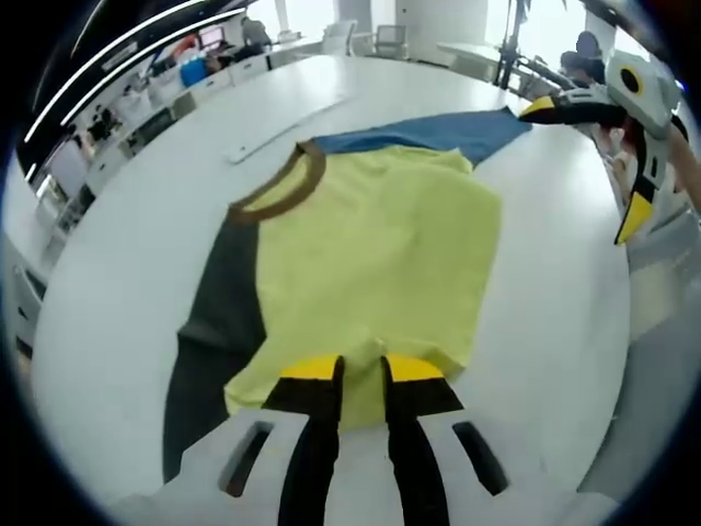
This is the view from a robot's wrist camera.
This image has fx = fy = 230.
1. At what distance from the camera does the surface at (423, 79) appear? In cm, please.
47.7 cm
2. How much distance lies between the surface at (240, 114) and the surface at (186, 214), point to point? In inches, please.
12.8 in
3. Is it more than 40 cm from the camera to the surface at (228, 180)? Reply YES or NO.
NO
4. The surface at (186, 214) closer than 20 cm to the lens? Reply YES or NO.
NO
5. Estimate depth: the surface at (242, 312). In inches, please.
6.5 in
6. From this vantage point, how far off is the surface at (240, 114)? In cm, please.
40.9 cm
